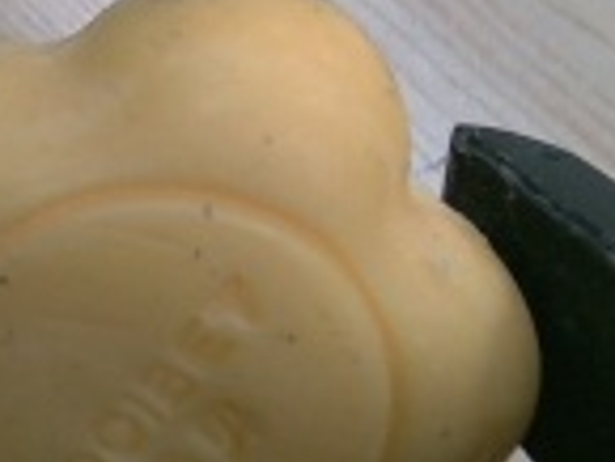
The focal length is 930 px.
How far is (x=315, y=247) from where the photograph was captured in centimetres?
6.1

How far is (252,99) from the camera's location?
0.057 meters

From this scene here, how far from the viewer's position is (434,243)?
0.231ft

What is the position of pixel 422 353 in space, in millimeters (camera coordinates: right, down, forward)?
(7, 8, 68)

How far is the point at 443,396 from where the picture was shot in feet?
0.230

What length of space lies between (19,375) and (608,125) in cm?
13.3

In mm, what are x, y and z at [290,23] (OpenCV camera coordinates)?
(-1, -14, 61)

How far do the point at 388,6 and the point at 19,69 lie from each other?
108 millimetres

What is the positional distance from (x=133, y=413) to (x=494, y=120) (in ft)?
0.382

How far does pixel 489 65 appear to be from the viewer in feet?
0.539

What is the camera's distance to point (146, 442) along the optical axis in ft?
0.205

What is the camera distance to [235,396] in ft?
0.204

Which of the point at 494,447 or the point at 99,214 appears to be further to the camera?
the point at 494,447

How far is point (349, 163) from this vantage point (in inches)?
2.41

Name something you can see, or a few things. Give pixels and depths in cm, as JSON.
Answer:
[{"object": "yellow flower-shaped soap bar", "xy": [159, 324], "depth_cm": 5.9}]
